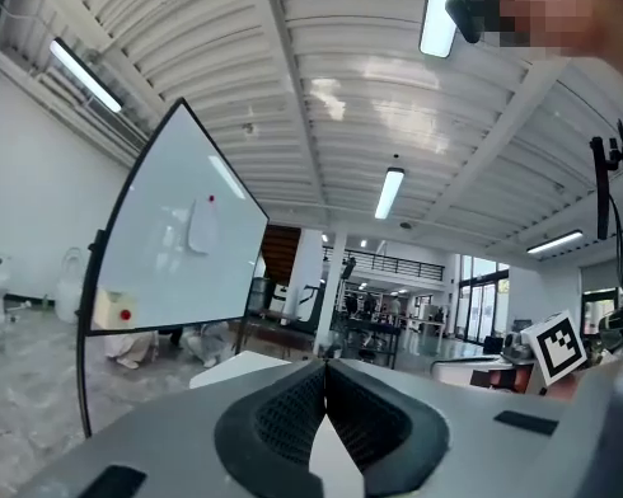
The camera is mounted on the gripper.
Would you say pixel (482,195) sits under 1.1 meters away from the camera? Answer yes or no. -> No.
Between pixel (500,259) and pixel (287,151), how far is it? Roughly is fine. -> Approx. 5.1 meters.
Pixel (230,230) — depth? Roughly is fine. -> Approx. 1.2 meters.
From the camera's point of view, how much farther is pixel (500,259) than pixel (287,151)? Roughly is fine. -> Approx. 0.8 meters.
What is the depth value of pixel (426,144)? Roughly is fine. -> Approx. 1.8 meters.
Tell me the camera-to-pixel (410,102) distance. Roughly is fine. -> Approx. 1.4 meters.
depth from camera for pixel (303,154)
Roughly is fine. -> Approx. 2.3 meters.
